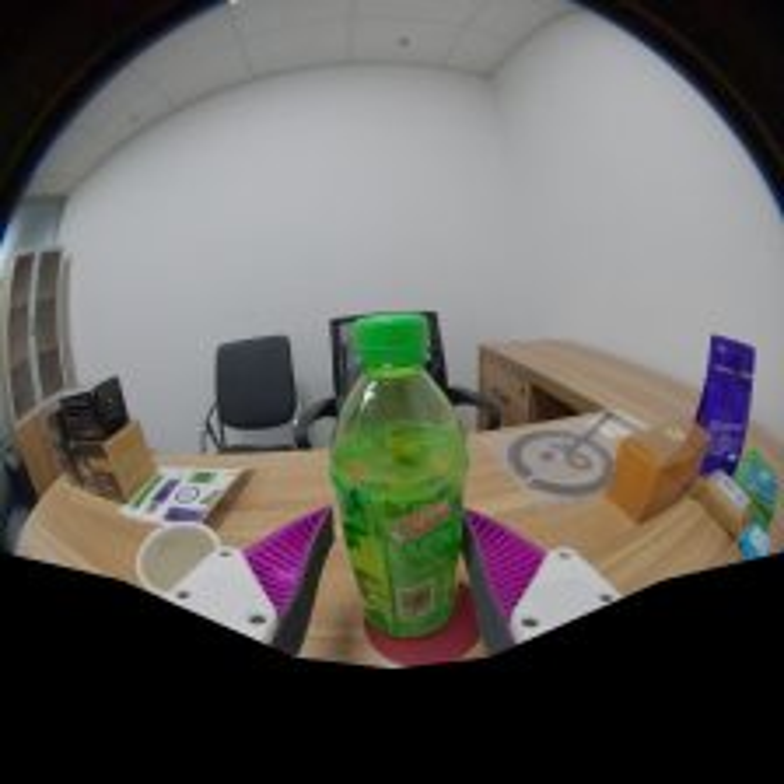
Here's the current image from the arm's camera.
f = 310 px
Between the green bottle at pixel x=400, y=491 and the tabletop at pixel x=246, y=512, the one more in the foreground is the green bottle.
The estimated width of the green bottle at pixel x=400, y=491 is 1.9 in.
